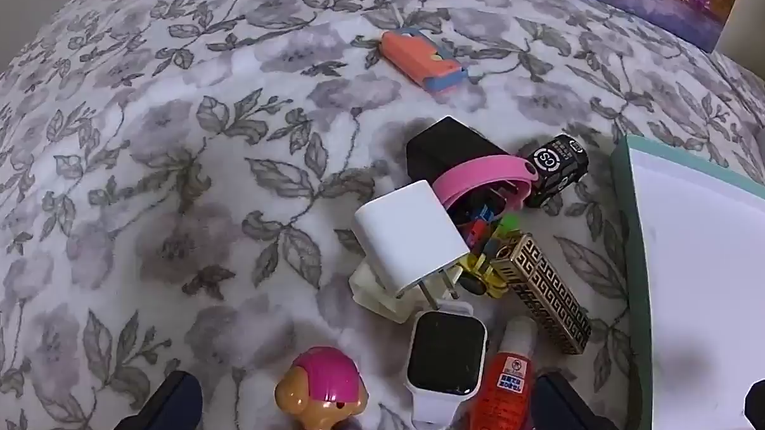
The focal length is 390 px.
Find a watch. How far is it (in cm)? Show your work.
Position in the image: (447, 335)
Endpoints: (408, 360), (481, 373)
Size in pixels = √((481 − 408)² + (373 − 360)²) = 74 px
Actual size ≈ 3.3 cm
Depth = focal length × actual size / size in pixels = 390 × 3.3 / 74 = 17.4 cm
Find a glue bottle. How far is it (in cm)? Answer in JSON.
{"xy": [500, 413], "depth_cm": 17.6}
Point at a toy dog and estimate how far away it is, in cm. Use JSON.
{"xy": [321, 389], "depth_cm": 17.0}
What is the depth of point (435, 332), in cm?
17.0
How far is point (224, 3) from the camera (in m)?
0.355
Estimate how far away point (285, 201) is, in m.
0.247
